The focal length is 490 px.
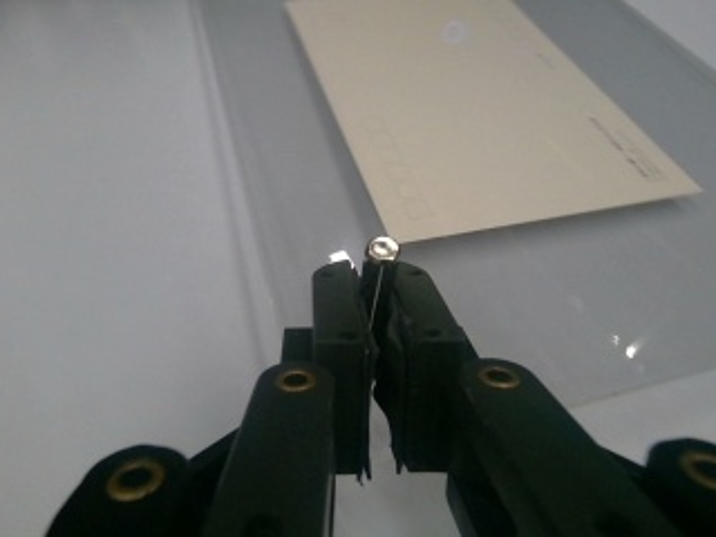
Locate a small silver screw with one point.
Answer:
(381, 249)

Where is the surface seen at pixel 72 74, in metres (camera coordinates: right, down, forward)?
(-0.137, -0.093, 0.223)

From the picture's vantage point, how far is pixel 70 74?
8.78 inches

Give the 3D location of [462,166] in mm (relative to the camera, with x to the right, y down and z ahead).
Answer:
(44, -44, 213)

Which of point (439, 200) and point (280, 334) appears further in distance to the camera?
point (439, 200)

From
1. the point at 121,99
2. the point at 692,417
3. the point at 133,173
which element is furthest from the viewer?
the point at 121,99

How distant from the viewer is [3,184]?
181 millimetres

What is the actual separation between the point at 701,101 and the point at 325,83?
7.60 inches

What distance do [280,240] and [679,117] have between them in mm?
210

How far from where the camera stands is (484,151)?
0.22 m

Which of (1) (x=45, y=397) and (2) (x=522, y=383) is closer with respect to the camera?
(2) (x=522, y=383)

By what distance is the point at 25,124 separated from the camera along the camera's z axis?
0.20 meters

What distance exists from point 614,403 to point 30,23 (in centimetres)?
31.8

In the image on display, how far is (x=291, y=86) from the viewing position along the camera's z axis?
23.5 centimetres

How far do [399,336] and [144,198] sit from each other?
13.9cm

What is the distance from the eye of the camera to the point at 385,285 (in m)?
0.10

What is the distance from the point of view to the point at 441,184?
0.20 meters

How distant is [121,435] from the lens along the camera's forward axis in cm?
13.4
